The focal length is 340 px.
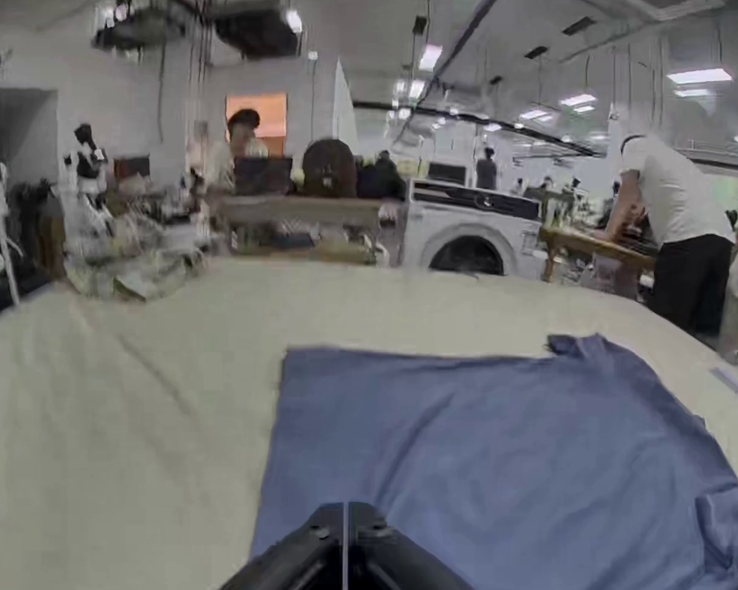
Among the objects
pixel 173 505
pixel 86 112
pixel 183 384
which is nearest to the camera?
pixel 173 505

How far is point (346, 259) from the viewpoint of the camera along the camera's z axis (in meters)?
1.71

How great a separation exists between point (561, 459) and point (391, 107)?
825.8 centimetres

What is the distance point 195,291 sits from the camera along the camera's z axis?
0.69m

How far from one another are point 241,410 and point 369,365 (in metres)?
0.18

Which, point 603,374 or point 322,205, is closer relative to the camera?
point 603,374

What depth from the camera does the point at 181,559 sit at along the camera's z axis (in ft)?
0.56

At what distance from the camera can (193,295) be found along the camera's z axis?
26.34 inches

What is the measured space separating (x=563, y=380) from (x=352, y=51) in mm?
8419

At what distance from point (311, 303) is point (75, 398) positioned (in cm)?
45.8

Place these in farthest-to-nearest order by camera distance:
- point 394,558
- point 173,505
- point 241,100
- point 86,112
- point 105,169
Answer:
point 241,100 > point 86,112 > point 105,169 > point 173,505 > point 394,558

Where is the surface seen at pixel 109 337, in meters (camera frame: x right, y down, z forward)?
(-0.426, 0.055, 0.456)

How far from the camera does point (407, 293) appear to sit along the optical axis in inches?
31.55

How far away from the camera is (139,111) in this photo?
433.1cm

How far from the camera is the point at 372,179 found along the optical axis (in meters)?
1.52

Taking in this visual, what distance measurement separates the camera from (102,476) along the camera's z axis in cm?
22.0

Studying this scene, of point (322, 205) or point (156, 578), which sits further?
point (322, 205)

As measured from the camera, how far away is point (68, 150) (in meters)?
3.07

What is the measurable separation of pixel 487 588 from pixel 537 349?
460 millimetres

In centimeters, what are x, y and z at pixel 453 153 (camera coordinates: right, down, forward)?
(196.8, -329.9, 750.5)

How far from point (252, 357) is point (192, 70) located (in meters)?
6.44

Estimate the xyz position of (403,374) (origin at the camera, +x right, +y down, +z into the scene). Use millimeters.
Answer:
(45, 102, 438)

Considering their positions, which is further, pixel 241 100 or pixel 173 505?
pixel 241 100
